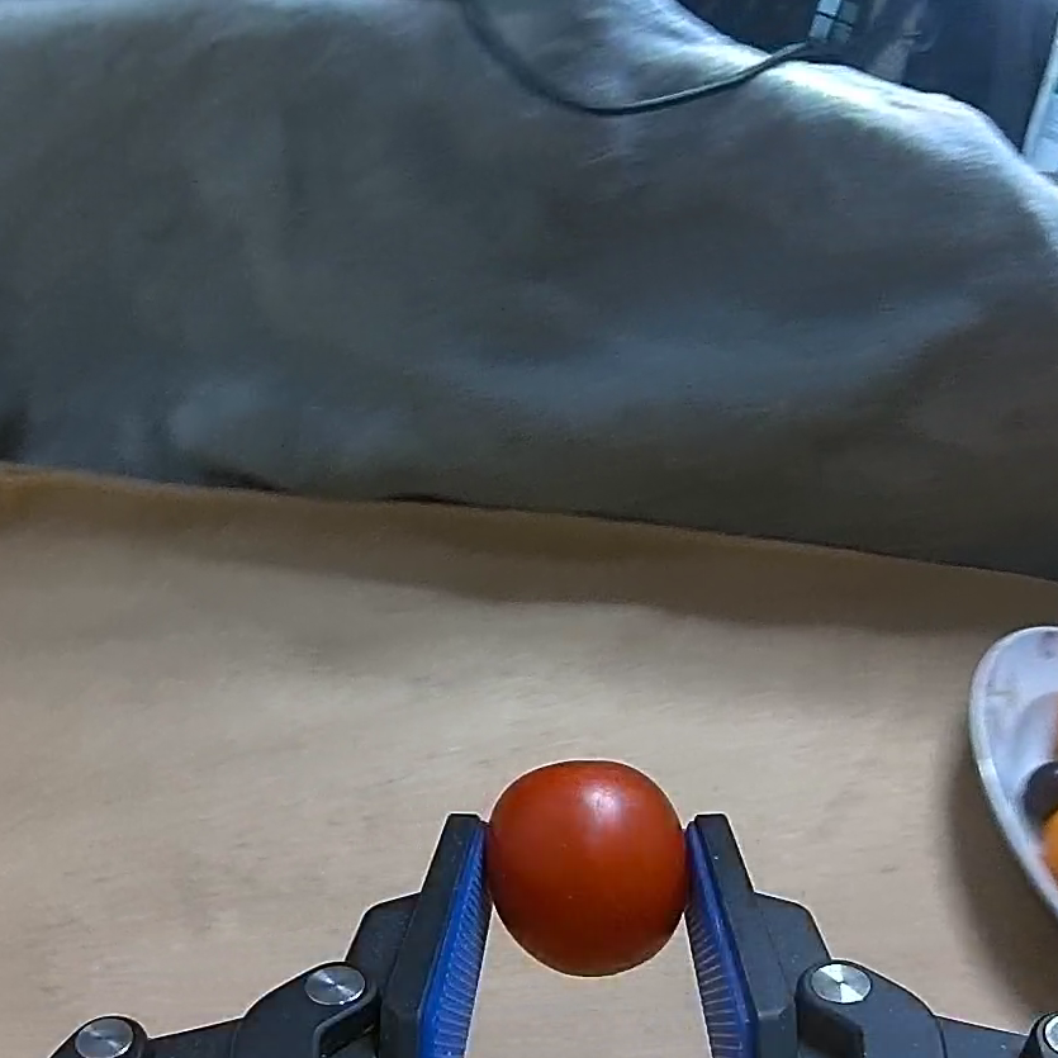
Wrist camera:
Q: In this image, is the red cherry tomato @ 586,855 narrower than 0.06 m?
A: yes
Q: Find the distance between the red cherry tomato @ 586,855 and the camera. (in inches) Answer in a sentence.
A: The red cherry tomato @ 586,855 is at a depth of 4.0 in.
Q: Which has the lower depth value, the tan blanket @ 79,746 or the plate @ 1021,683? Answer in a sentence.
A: From the camera's viewpoint, the closer of the tan blanket @ 79,746 and the plate @ 1021,683 is the tan blanket.
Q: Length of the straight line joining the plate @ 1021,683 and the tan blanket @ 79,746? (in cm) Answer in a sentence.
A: Measured in 3D, the distance from the plate @ 1021,683 to the tan blanket @ 79,746 is 32.3 cm.
